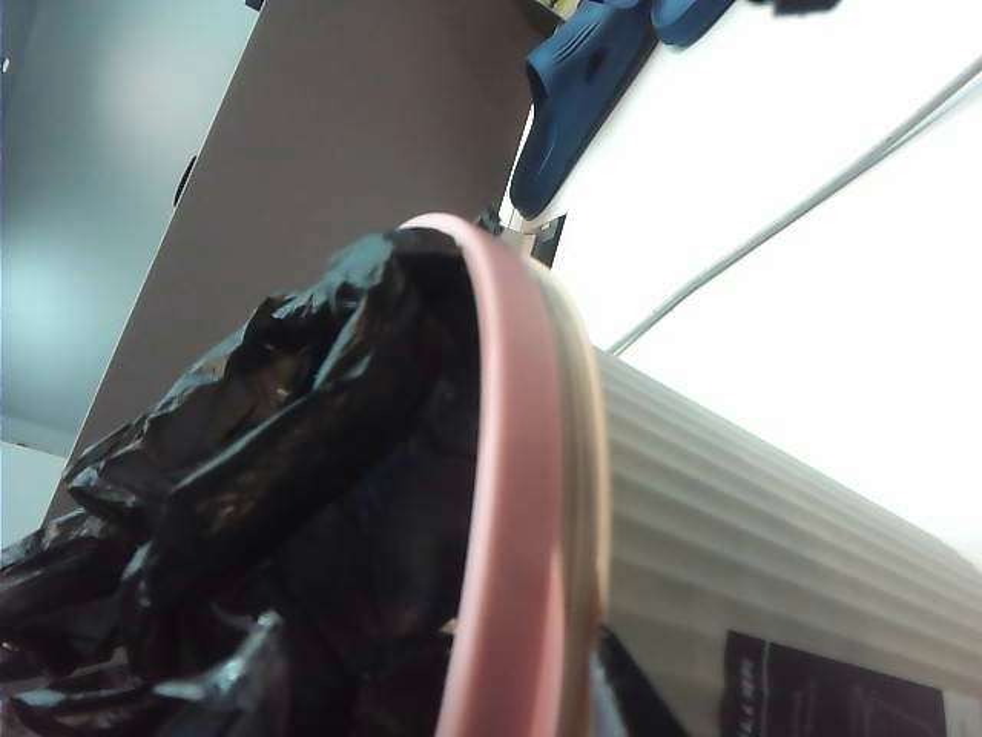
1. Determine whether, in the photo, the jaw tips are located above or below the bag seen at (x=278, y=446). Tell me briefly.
In the photo, the jaw tips are below the bag seen at (x=278, y=446).
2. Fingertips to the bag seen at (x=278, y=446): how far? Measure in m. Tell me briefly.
The Euclidean distance from the gripper fingertips to the bag seen at (x=278, y=446) is 0.051 m.
